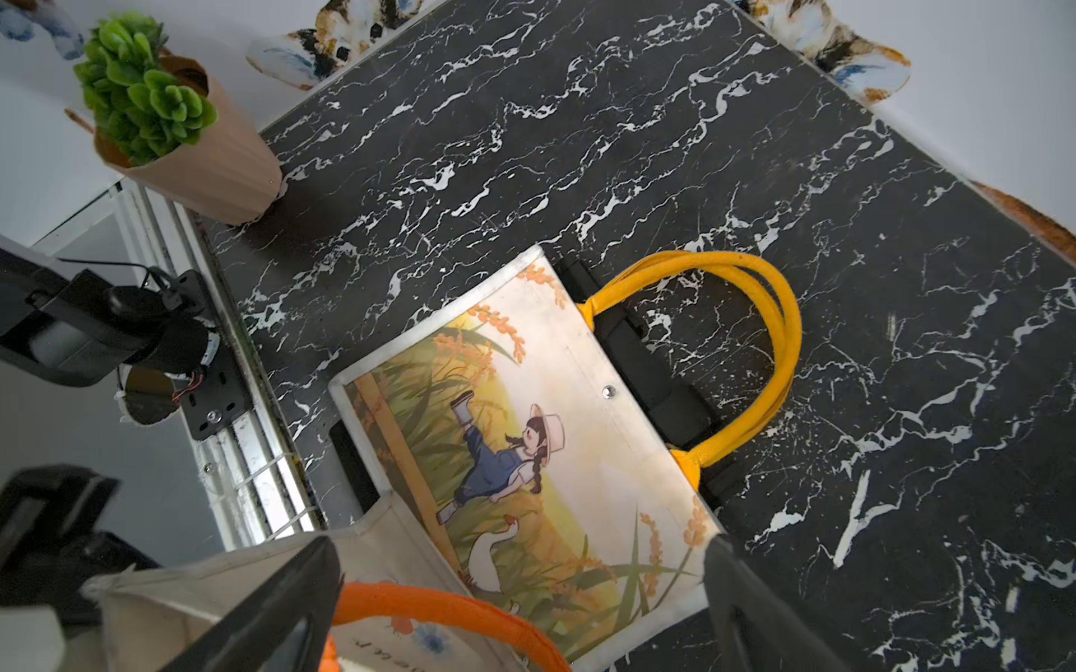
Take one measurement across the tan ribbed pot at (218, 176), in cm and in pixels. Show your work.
Physical size ≈ 11.7 cm
Opposite edges: (160, 193), (235, 109)
Size in the image = √((235 - 160)² + (193 - 109)²) = 113 px
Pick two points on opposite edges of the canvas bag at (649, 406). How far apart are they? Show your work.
Physical size ≈ 37.7 cm
Opposite edges: (436, 546), (797, 309)
Size in the image = √((797 - 436)² + (546 - 309)²) = 432 px
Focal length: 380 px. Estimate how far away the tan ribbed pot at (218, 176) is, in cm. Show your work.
Depth = focal length × physical size / size in the image = 380 × 11.7 / 113 = 39.3 cm
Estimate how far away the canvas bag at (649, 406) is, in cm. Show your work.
Depth = focal length × physical size / size in the image = 380 × 37.7 / 432 = 33.2 cm
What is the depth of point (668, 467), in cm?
31.5
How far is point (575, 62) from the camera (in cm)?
48.2
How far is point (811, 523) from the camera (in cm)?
31.8
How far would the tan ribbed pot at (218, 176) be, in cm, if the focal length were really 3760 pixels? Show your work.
Depth = focal length × physical size / size in the image = 3760 × 11.7 / 113 = 389.3 cm
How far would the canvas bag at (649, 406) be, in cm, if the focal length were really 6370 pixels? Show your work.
Depth = focal length × physical size / size in the image = 6370 × 37.7 / 432 = 555.9 cm
